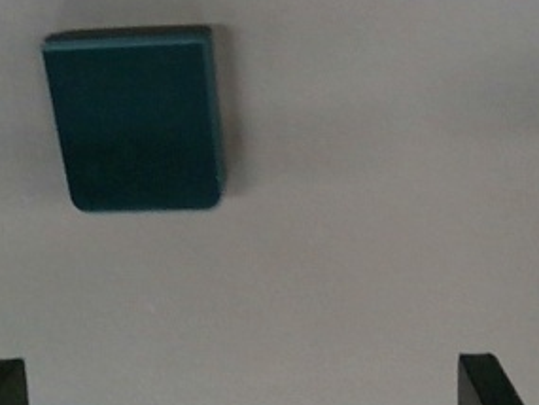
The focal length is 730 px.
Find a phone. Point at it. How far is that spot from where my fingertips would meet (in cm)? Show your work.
Where the fingertips would meet: pixel (243, 369), depth ≈ 16.4 cm
Phone: pixel (140, 120), depth ≈ 31.5 cm
Ahead = object depth - fingertip depth = 31.5 - 16.4 = 15.1 cm
Right of the fingertips ≈ -5.4 cm
Down from the fingertips ≈ -5.3 cm
Straight-line distance = √(ahead² + right² + down²) = √(15.1² + (-5.4)² + (-5.3)²) = 16.9 cm
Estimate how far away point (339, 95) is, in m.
0.32
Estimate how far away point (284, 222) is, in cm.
34.9
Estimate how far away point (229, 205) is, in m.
0.35
